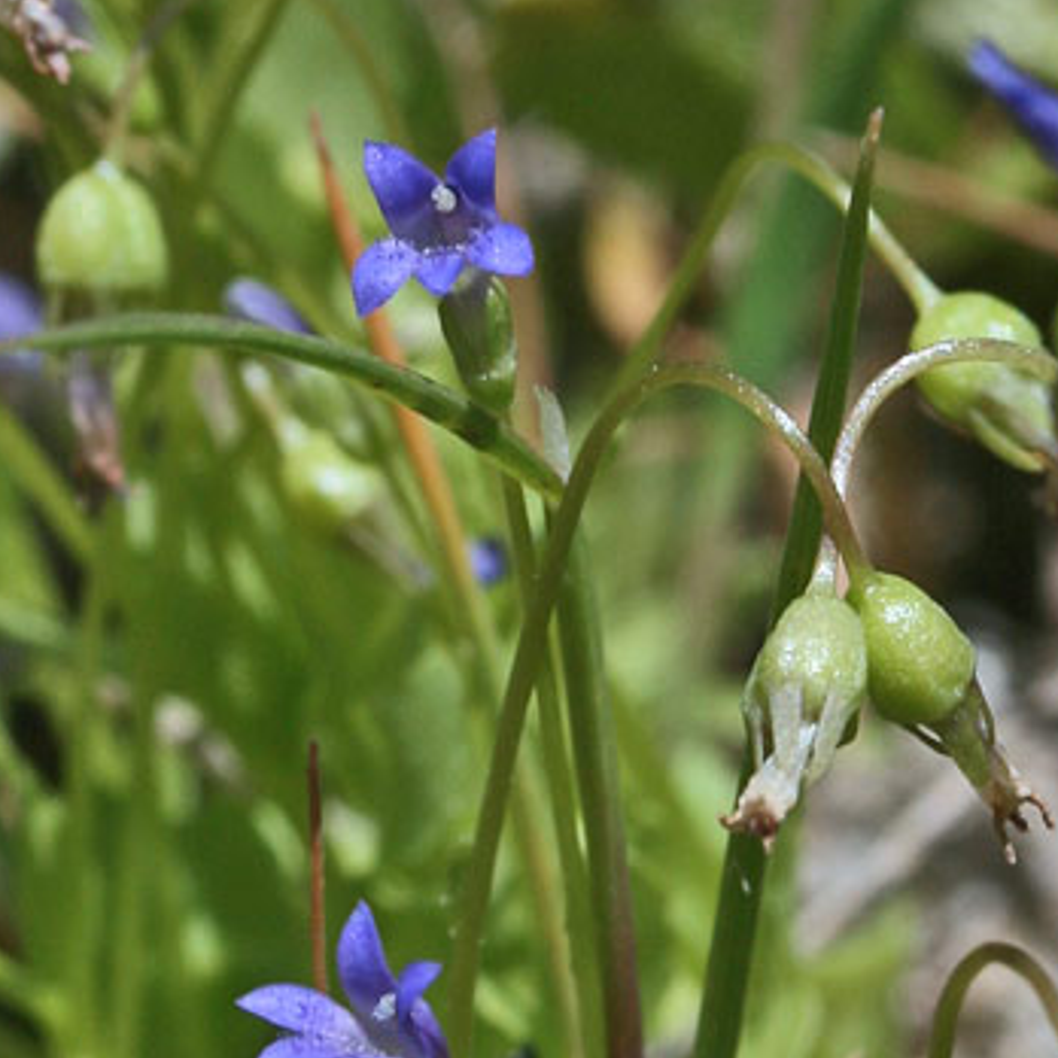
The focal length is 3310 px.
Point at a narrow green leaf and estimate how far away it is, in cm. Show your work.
Location: (314, 357)
Opposite edges: (4, 345), (557, 478)
Apparent size = √((557 − 4)² + (478 − 345)²) = 569 px
Actual size ≈ 2.6 cm
Depth = focal length × actual size / apparent size = 3310 × 2.6 / 569 = 15.1 cm
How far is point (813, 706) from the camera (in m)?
0.147
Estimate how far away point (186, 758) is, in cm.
24.5
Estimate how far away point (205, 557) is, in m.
0.229
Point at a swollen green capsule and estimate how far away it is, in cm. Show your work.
Location: (798, 706)
Opposite edges: (758, 837), (834, 597)
Apparent size = √((834 − 758)² + (837 − 597)²) = 252 px
Actual size ≈ 1.1 cm
Depth = focal length × actual size / apparent size = 3310 × 1.1 / 252 = 14.4 cm
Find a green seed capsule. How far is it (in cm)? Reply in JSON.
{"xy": [983, 381], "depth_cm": 16.5}
